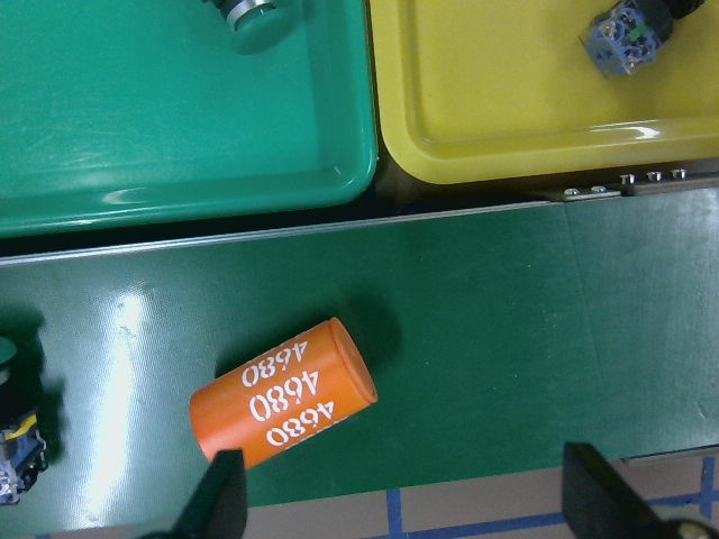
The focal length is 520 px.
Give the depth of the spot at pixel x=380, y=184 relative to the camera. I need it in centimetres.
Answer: It's about 32.5 cm away.
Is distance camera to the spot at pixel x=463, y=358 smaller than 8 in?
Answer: No.
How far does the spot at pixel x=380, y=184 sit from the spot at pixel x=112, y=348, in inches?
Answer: The distance is about 7.0 in.
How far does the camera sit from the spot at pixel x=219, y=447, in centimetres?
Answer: The camera is 24.2 cm from the spot at pixel x=219, y=447.
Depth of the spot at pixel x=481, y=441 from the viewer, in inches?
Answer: Estimated at 11.4 in.
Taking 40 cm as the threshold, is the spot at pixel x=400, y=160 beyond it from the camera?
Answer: No.
